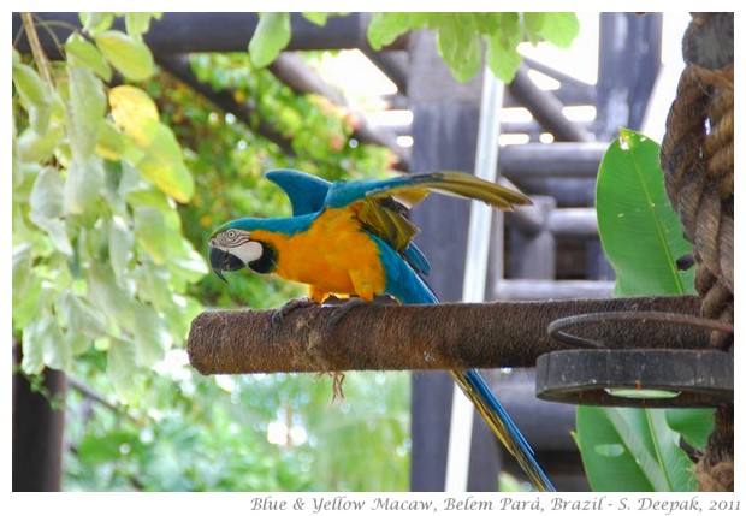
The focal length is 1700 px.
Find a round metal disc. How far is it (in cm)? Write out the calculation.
Location: (635, 378)
Endpoints: (537, 375), (732, 378)
Size in pixels = sqrt((732 - 537)^2 + (378 - 375)^2) = 195 px
Real size ≈ 31.6 cm
Distance from the camera = focal length * real size / size in pixels = 1700 * 31.6 / 195 = 275.5 cm
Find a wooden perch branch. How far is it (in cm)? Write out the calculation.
Location: (419, 337)
Endpoints: (188, 344), (700, 330)
Size in pixels = sqrt((700 - 188)^2 + (344 - 330)^2) = 512 px
Real size ≈ 109.2 cm
Distance from the camera = focal length * real size / size in pixels = 1700 * 109.2 / 512 = 362.6 cm
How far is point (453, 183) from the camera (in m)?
3.222
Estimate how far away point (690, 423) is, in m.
4.377
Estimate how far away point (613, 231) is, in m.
4.492
